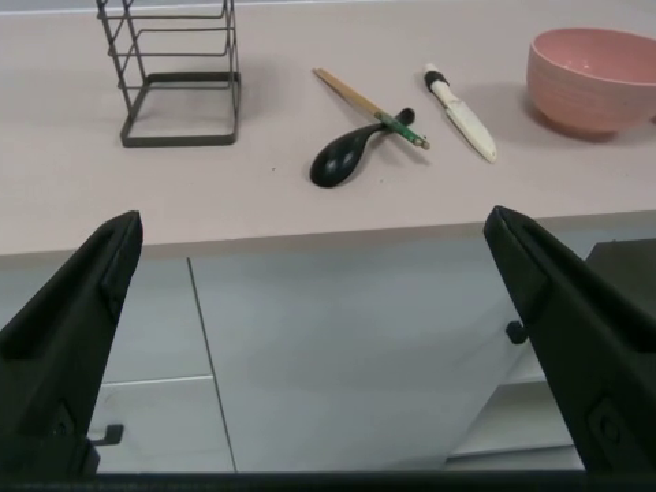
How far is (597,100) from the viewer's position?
1.427 ft

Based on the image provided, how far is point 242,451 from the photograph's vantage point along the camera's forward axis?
0.68 m

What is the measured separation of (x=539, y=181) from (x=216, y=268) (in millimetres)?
300

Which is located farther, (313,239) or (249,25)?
(249,25)

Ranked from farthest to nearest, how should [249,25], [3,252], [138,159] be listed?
[249,25]
[138,159]
[3,252]

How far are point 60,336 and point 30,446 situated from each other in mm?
22

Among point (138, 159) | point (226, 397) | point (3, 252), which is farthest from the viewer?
point (226, 397)

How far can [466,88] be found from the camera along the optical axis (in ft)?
1.85

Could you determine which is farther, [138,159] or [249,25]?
[249,25]

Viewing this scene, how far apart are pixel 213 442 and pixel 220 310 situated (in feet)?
1.06

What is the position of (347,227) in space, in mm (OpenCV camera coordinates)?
(14, -14, 357)

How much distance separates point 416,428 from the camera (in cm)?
70.0

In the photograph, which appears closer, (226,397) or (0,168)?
(0,168)

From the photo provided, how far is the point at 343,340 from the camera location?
0.49 meters

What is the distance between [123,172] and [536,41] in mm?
448

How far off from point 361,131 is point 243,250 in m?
0.16

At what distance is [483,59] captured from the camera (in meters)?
0.64

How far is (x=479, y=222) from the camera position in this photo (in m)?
0.37

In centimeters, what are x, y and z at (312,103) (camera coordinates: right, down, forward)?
(-2.0, -16.5, 51.5)

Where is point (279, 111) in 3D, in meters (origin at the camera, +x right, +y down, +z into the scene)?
(-0.055, -0.150, 0.495)

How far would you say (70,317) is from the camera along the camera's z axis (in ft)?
0.27

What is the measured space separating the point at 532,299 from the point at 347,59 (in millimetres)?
576

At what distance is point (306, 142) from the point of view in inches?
17.65
